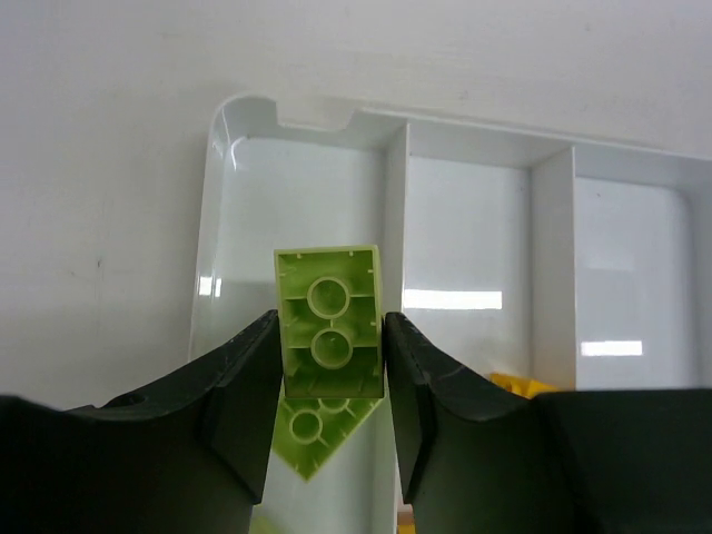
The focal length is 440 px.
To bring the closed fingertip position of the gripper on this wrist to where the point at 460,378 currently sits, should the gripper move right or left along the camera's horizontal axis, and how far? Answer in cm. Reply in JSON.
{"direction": "right", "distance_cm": 2.7}

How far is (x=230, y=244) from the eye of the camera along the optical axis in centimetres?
19.3

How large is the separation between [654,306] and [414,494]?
0.21m

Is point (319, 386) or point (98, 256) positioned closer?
point (319, 386)

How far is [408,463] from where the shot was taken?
88 millimetres

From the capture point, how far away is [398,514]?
0.19 m

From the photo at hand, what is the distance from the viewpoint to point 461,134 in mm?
196

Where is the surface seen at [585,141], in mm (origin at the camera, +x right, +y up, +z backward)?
(103, 60, -196)

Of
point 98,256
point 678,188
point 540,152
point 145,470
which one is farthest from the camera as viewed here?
point 678,188

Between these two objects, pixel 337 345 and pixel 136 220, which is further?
pixel 136 220

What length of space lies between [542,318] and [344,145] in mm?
127

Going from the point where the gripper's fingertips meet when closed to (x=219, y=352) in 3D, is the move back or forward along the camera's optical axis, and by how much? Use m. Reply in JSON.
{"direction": "back", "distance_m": 0.045}

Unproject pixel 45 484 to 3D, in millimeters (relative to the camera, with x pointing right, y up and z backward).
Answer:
(-26, -18, -36)

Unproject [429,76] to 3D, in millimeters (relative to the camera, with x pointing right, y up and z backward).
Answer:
(37, 102, -224)

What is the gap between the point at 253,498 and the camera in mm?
95

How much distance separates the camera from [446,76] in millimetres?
226

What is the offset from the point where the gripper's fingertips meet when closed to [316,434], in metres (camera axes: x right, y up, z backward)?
(-0.011, -0.047, -0.022)

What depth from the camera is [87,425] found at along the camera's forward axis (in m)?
0.04

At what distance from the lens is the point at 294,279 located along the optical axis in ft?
0.45

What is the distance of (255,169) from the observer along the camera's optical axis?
7.83 inches

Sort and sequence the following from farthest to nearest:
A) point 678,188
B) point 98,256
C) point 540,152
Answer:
point 678,188 → point 540,152 → point 98,256

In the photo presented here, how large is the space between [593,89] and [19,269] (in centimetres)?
29.9

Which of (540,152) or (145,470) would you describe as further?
(540,152)

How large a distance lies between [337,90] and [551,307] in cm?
14.7

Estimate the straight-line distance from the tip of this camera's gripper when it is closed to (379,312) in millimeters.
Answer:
20

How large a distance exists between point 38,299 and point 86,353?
30 mm

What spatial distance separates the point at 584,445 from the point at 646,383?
242mm
